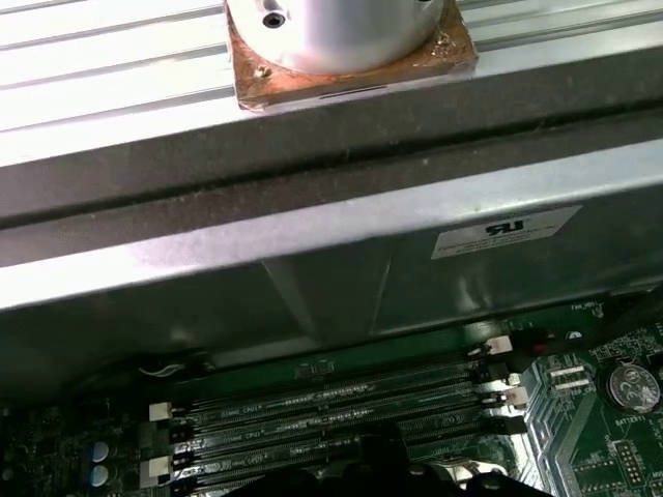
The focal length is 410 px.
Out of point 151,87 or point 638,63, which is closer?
point 638,63

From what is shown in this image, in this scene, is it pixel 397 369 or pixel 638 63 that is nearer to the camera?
pixel 638 63

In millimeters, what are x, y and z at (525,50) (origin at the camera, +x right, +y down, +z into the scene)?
(129, -136, 270)

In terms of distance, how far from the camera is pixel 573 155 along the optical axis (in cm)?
4.9

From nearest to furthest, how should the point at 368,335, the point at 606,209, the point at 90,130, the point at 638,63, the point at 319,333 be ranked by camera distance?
the point at 638,63 < the point at 606,209 < the point at 319,333 < the point at 368,335 < the point at 90,130

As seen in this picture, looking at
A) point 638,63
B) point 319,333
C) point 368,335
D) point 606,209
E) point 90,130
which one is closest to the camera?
point 638,63

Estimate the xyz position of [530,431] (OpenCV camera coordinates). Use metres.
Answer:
(0.084, 0.075, 0.172)

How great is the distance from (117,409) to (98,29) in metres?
0.276

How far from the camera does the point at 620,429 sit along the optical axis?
0.171 meters

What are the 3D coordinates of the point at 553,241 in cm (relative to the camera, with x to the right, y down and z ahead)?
(5.6, -0.3, 10.4)

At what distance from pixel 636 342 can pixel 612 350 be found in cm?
1.2

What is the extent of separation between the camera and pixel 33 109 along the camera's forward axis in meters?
0.276

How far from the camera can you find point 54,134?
0.268 metres

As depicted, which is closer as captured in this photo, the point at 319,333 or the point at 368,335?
the point at 319,333

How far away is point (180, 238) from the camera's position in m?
0.047

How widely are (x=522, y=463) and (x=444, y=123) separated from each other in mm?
169

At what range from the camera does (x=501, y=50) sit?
27.1cm

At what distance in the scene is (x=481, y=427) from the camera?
0.563 ft

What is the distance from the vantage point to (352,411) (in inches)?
6.97

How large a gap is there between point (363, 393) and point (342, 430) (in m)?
0.017

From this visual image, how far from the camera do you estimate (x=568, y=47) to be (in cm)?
26.9

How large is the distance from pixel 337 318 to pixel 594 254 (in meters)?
0.082

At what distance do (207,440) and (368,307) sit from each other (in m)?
0.100
